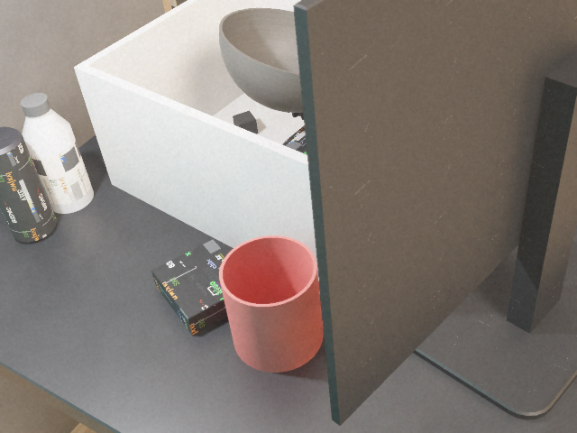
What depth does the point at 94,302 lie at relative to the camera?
795 mm

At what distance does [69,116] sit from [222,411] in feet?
2.383

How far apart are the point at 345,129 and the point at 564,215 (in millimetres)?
319

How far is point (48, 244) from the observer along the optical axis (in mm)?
871

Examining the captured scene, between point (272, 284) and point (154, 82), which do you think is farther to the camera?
point (154, 82)

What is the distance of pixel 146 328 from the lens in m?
0.762

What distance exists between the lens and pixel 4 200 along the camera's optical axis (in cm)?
82.8

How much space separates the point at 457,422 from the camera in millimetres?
650

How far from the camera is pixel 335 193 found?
39.9 centimetres

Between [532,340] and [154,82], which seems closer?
[532,340]

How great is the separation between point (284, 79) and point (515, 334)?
336mm

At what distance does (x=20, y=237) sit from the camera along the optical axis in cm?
86.7

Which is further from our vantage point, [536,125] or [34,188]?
[34,188]

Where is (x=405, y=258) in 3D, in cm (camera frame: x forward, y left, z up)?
(49.6, -7.8, -2.8)

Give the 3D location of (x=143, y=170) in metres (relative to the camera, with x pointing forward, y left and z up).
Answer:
(0.867, 0.168, 0.054)

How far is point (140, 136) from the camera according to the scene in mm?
826

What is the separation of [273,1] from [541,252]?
53.0cm
